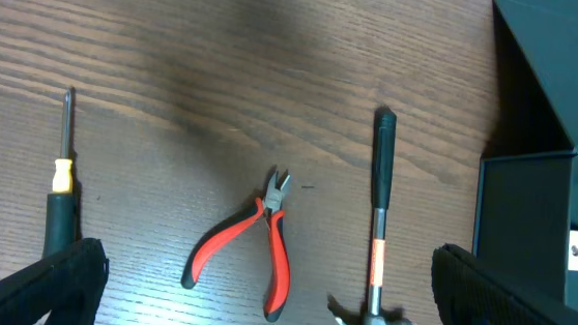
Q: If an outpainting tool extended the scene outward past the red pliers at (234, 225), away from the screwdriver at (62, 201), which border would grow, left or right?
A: right
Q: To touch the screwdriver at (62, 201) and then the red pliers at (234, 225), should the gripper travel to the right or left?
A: right
